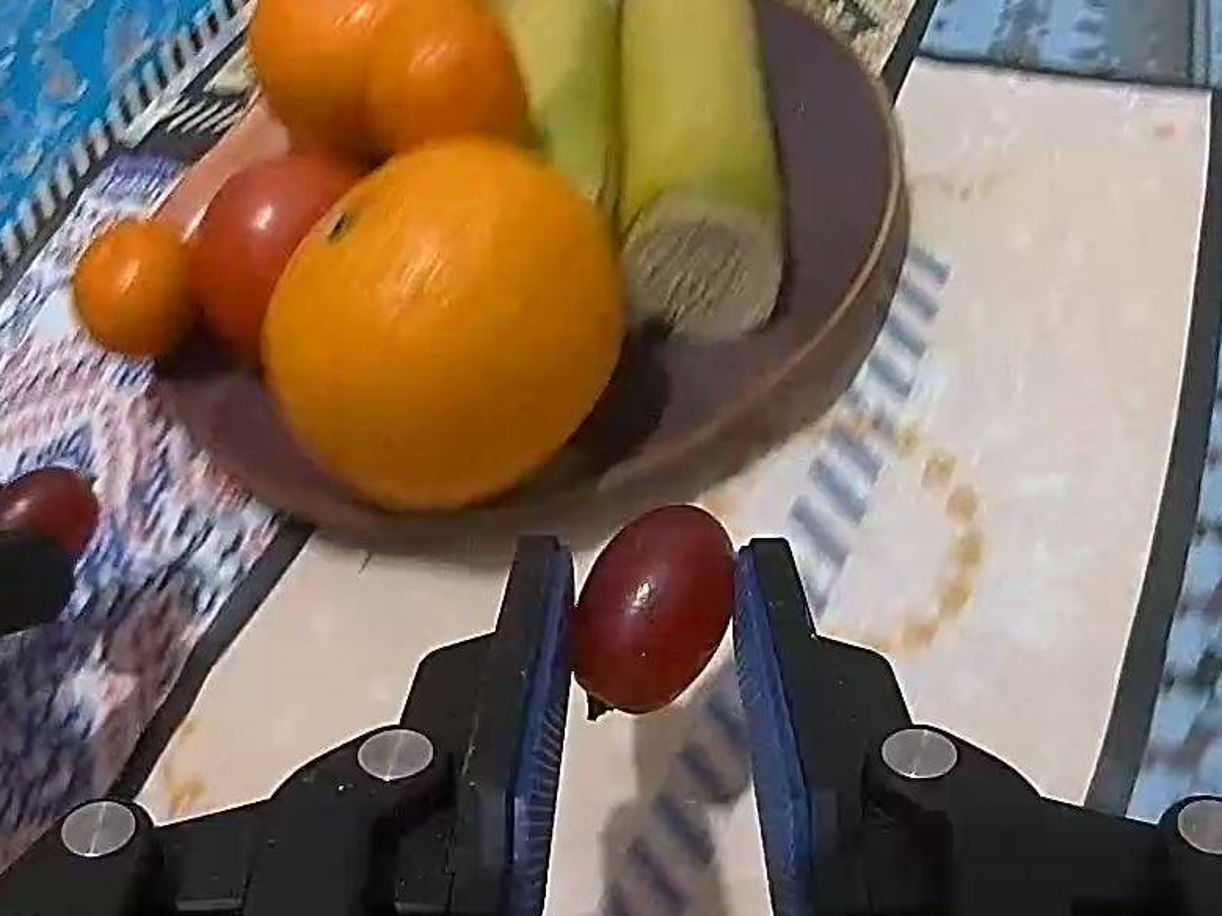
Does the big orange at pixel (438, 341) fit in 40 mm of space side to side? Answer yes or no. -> No
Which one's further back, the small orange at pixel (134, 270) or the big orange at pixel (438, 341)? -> The small orange
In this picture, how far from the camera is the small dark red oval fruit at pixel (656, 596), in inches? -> 4.4 in
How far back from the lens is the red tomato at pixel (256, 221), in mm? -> 196 mm
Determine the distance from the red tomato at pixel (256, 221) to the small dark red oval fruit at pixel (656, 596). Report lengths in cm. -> 13.1 cm
